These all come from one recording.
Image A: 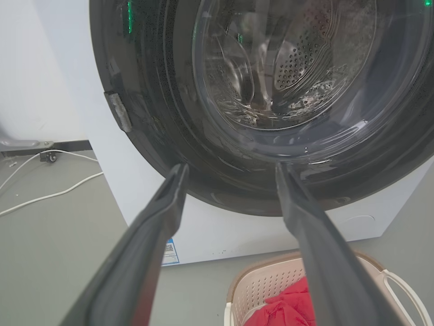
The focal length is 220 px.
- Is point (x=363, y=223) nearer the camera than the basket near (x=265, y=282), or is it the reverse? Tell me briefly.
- The basket near (x=265, y=282).
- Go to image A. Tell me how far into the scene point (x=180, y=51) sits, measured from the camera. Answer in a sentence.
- Its depth is about 9.8 inches.
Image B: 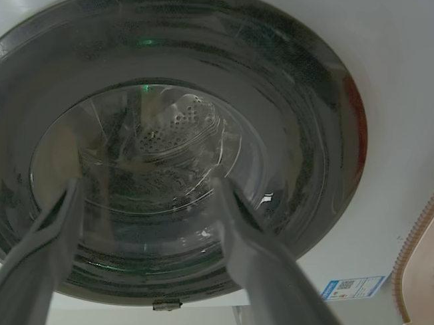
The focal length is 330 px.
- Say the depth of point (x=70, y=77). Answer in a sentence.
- I'd say 11.1 inches.
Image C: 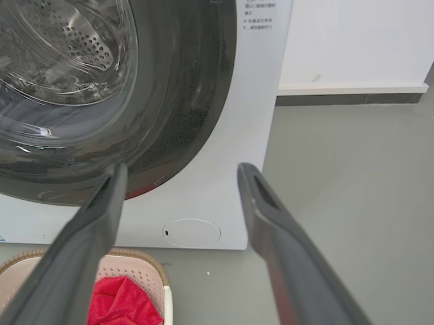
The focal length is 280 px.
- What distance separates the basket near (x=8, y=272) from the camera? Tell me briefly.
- Maybe 17.0 inches.
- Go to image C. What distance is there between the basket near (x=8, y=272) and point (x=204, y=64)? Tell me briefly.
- Around 18.6 inches, point to point.
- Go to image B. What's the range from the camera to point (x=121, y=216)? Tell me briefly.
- Around 19.4 inches.
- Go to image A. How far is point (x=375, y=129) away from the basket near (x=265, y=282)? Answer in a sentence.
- That's roughly 14.0 inches.
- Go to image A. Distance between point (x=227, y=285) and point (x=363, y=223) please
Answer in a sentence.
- They're about 14.5 inches apart.
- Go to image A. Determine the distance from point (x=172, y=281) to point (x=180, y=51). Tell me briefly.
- 20.9 inches or so.
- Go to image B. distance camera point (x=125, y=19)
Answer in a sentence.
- It's about 10.3 inches away.
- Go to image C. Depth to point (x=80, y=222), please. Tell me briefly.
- Roughly 3.2 inches from the viewpoint.
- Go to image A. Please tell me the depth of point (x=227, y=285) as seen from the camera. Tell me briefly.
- 21.2 inches or so.
